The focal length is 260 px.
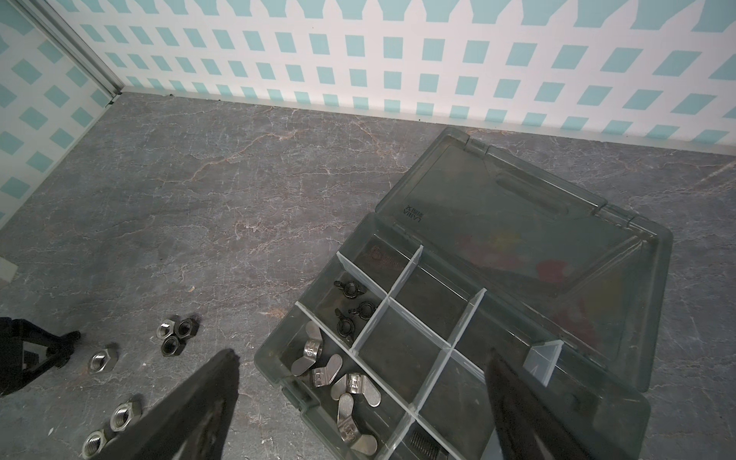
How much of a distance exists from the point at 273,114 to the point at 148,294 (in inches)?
13.44

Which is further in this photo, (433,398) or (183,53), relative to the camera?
(183,53)

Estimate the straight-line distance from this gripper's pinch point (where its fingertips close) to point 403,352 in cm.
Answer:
21.4

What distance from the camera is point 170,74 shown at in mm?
563

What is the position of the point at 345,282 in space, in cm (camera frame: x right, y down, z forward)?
(-2.0, 7.1, 32.8)

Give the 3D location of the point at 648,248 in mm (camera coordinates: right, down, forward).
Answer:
(345, 29, 310)

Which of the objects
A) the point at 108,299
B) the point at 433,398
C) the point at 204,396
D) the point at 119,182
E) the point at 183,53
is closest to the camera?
the point at 204,396

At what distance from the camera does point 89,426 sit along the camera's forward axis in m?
0.289

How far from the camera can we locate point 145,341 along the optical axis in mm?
325

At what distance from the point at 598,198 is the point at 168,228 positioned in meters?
0.612

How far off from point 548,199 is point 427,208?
6.40 inches

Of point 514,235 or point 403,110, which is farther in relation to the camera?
point 403,110

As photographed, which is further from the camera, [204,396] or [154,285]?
[154,285]

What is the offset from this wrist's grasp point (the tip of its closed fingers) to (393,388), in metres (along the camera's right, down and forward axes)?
(0.033, 0.114, 0.178)

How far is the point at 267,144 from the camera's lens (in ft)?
1.501

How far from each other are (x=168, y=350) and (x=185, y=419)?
0.319 meters

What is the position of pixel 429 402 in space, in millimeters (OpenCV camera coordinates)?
(69, 173, 265)

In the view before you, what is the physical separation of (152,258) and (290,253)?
8.21 inches

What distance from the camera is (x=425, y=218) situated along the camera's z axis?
0.348 metres

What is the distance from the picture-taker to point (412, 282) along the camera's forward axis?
32.0 centimetres

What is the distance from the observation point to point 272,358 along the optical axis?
27.9 cm

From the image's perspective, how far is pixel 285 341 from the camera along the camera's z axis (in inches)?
11.54

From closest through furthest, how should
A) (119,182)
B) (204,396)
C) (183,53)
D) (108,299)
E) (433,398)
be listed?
(204,396) → (433,398) → (108,299) → (119,182) → (183,53)

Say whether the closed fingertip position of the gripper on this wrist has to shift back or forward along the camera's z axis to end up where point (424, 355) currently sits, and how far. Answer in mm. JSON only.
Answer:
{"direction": "forward", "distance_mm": 189}

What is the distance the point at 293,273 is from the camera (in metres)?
0.345

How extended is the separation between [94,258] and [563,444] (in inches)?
21.94

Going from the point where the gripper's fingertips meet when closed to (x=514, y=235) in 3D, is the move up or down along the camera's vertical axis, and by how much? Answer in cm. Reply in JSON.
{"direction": "up", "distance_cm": 3.5}
